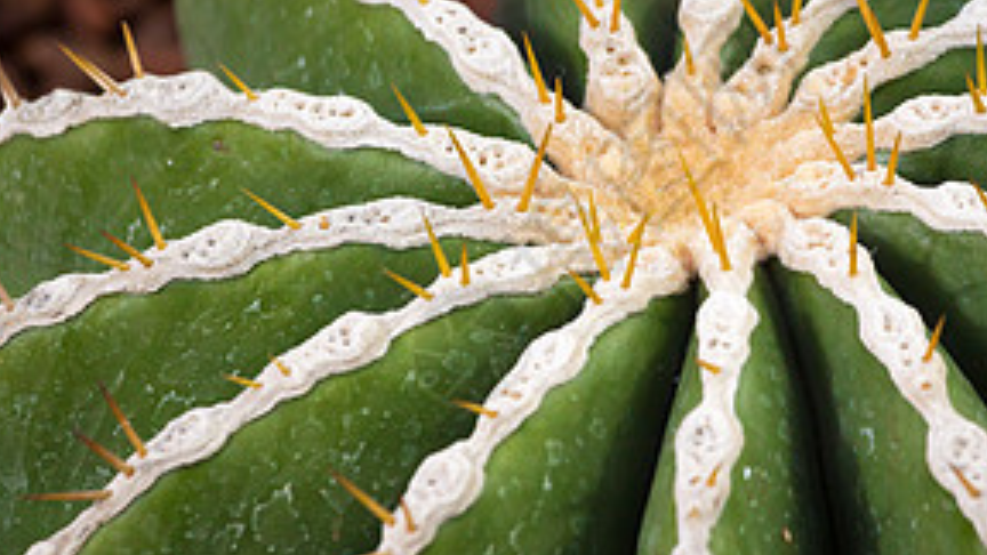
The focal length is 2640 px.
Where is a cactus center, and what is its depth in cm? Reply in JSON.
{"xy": [704, 173], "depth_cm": 45.8}
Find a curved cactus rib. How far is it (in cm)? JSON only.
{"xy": [176, 176], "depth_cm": 47.3}
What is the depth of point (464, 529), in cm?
40.7
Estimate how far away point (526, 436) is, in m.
0.413
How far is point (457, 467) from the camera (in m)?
0.407
